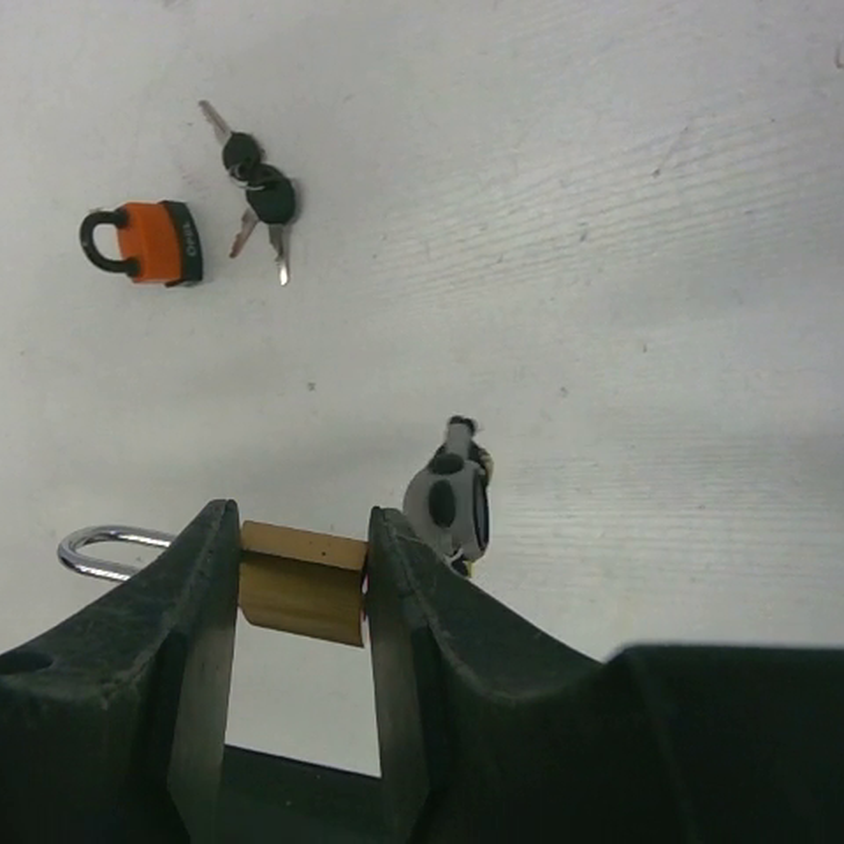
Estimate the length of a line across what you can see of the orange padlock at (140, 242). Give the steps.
Actual span ≈ 4.2 cm
Edge pixels: (138, 202), (142, 281)
Apparent span = √((142 - 138)² + (281 - 202)²) = 79 px
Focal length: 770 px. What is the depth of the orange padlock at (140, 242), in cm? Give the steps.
Depth = focal length · actual span / apparent span = 770 · 4.2 / 79 = 40.9 cm
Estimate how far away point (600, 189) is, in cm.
31.1
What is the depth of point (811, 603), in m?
0.30
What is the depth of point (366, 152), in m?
0.36
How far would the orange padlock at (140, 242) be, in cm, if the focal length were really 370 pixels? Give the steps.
Depth = focal length · actual span / apparent span = 370 · 4.2 / 79 = 19.7 cm
